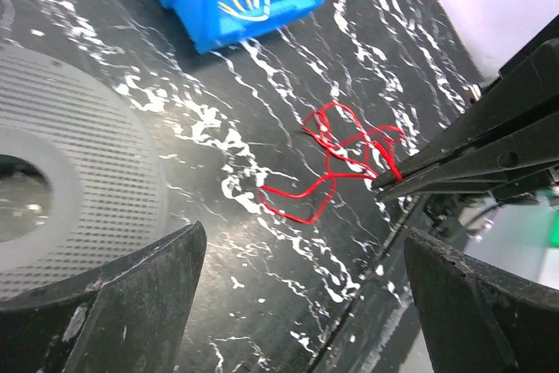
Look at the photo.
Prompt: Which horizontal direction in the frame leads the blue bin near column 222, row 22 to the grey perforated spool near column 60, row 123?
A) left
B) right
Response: A) left

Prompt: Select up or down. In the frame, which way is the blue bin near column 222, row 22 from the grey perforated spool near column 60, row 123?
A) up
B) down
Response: A) up

